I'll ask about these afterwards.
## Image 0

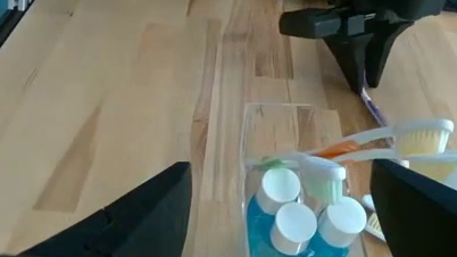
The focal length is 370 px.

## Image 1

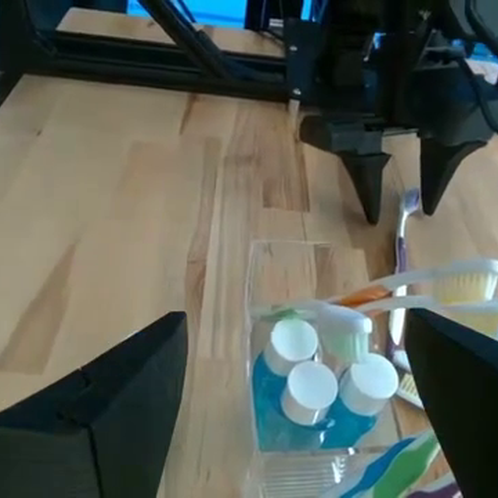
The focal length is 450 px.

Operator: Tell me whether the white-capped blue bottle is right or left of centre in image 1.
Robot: Right
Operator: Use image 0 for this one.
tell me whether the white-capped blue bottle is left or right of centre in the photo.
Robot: Right
